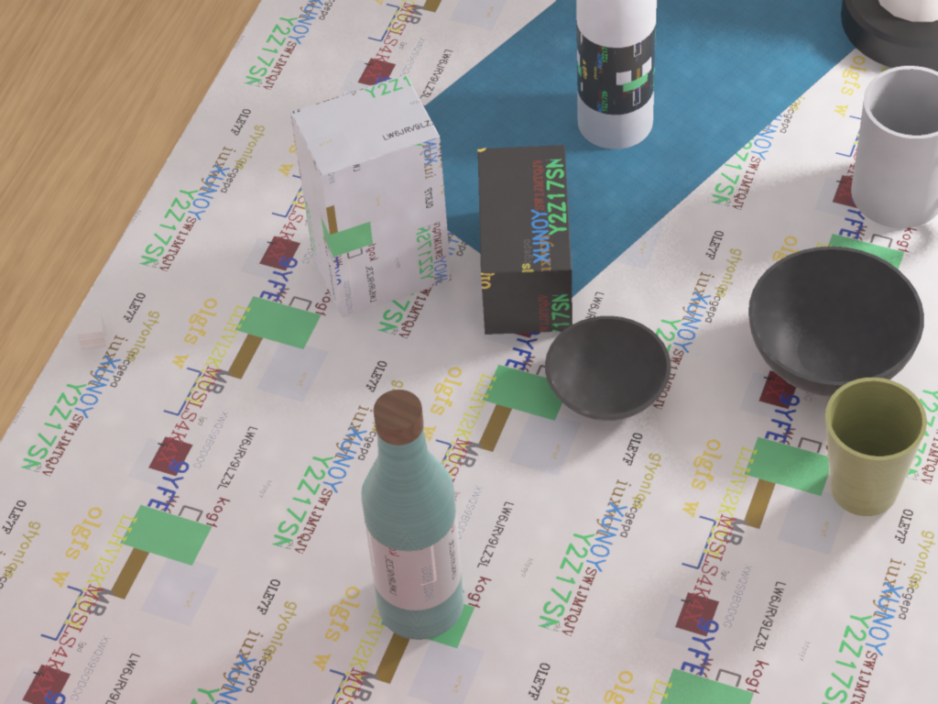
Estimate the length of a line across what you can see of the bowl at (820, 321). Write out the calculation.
Real span ≈ 12.8 cm
Edge pixels: (754, 340), (918, 294)
Span in pixels = √((918 − 754)² + (340 − 294)²) = 170 px
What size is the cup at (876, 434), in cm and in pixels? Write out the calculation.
Real span ≈ 9.9 cm
Edge pixels: (876, 378), (876, 514)
Span in pixels = 514 − 378 = 136 px
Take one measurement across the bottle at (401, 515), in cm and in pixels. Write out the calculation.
Real span ≈ 5.9 cm
Edge pixels: (365, 520), (456, 508)
Span in pixels = √((456 − 365)² + (520 − 508)²) = 92 px
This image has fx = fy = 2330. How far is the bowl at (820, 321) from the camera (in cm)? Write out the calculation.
Distance = focal length × real span / span in pixels = 2330 × 12.8 / 170 = 175.4 cm
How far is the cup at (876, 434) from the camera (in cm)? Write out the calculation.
Distance = focal length × real span / span in pixels = 2330 × 9.9 / 136 = 169.6 cm
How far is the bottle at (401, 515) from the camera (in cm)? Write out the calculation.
Distance = focal length × real span / span in pixels = 2330 × 5.9 / 92 = 149.4 cm
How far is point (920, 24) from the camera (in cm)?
186.4
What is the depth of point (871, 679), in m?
1.558
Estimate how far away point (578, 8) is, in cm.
175.1
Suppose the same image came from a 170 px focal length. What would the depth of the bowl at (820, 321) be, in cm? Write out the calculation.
Distance = focal length × real span / span in pixels = 170 × 12.8 / 170 = 12.8 cm
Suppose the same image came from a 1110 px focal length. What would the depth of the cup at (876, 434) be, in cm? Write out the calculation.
Distance = focal length × real span / span in pixels = 1110 × 9.9 / 136 = 80.8 cm
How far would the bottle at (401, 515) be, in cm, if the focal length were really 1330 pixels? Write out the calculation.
Distance = focal length × real span / span in pixels = 1330 × 5.9 / 92 = 85.3 cm
